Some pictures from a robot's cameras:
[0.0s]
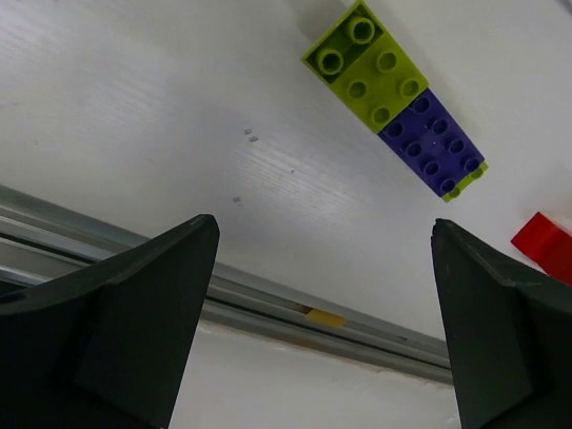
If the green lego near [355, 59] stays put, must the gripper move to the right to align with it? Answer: yes
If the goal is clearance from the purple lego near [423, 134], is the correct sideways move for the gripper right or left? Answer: left
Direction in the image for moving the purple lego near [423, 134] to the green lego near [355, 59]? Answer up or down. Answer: up
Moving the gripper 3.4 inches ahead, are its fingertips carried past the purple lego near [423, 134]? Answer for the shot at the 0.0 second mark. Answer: yes
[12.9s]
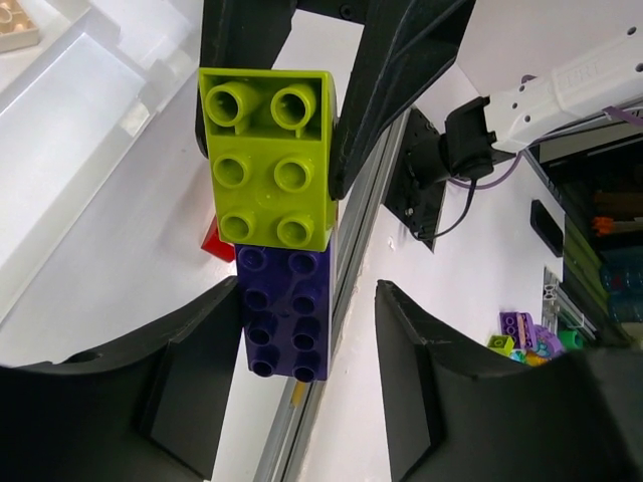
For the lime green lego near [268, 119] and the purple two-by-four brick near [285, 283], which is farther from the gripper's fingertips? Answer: lime green lego
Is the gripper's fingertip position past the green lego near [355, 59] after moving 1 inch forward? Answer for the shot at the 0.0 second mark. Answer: no
